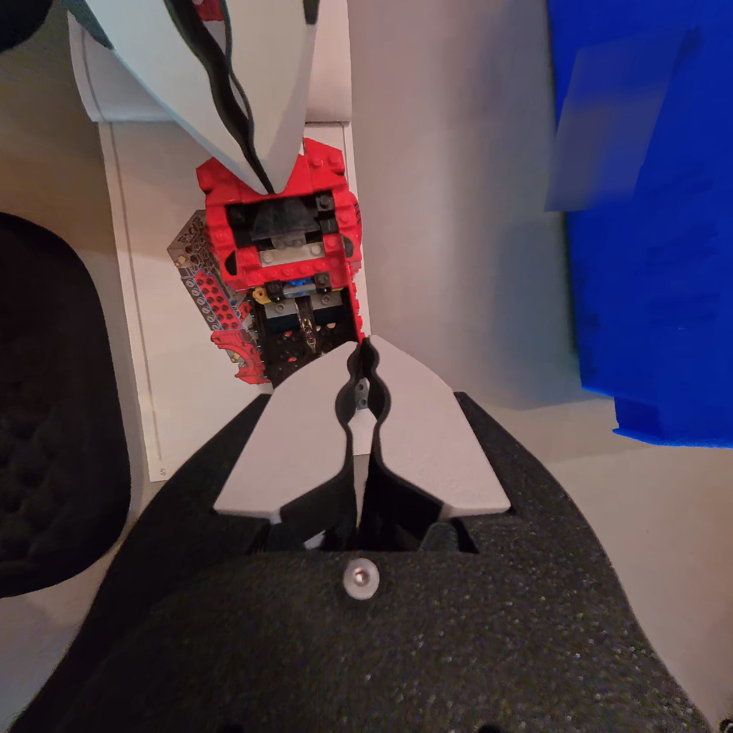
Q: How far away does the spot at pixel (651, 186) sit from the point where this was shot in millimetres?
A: 128
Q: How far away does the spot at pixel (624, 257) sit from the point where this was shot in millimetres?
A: 146
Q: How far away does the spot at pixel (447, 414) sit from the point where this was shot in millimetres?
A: 87
